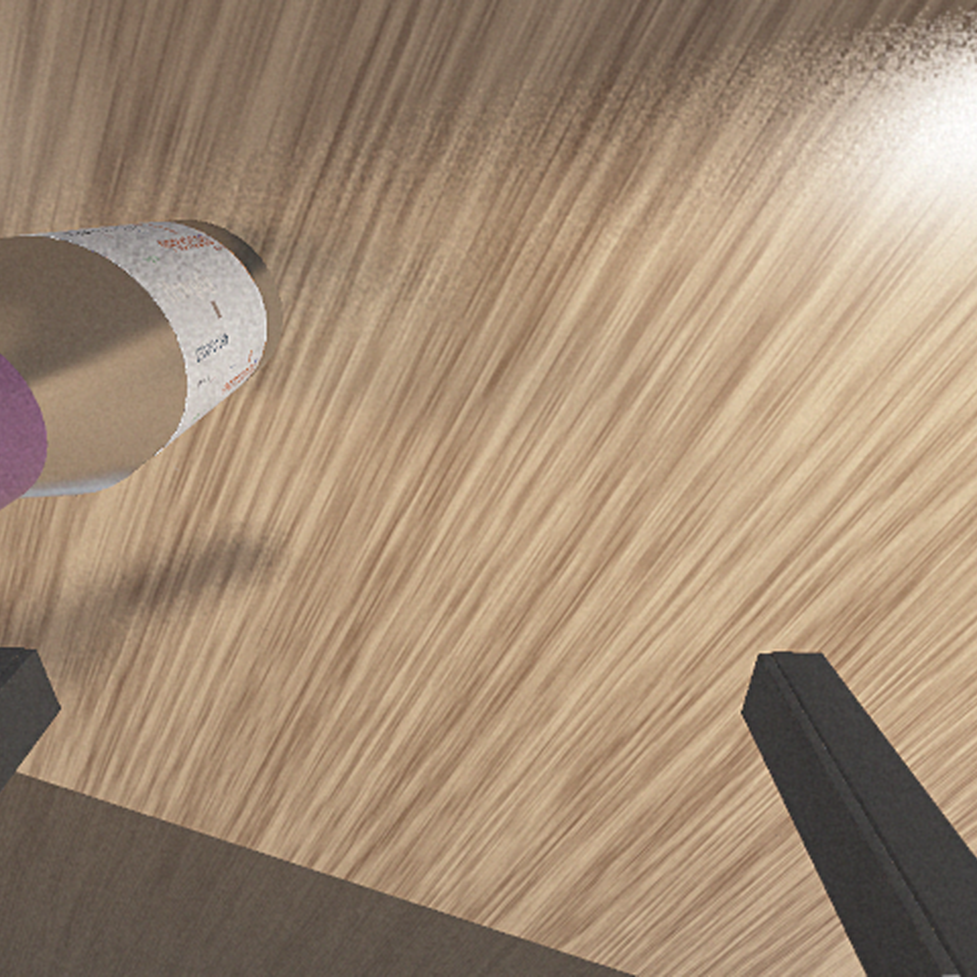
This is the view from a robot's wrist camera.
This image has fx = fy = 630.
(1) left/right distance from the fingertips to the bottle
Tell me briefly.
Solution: About 2.1in left, I think.
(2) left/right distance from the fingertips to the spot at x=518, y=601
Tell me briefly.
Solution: About 1.0in right, I think.
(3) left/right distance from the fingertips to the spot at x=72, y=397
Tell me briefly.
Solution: About 2.0in left, I think.
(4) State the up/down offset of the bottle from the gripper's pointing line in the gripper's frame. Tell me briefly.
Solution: You need 1.7in up.
